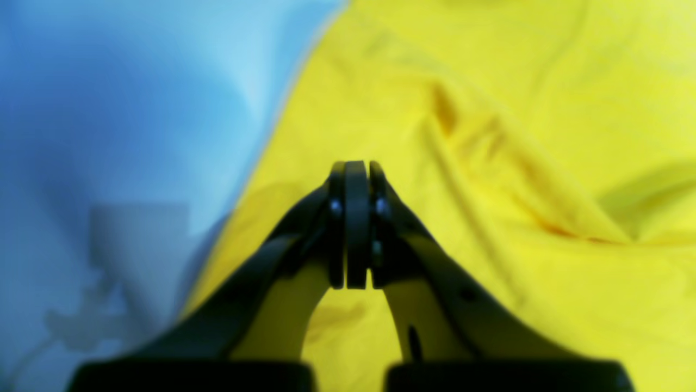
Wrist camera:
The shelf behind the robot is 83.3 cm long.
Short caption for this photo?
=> Black gripper over yellow fabric
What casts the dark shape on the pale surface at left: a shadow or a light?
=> Shadow
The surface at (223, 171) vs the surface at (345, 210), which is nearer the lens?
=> The surface at (345, 210)
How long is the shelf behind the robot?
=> The shelf behind the robot is 83.3 cm long.
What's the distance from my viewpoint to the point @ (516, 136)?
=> 0.186m
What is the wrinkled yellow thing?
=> It is a piece of yellow fabric.
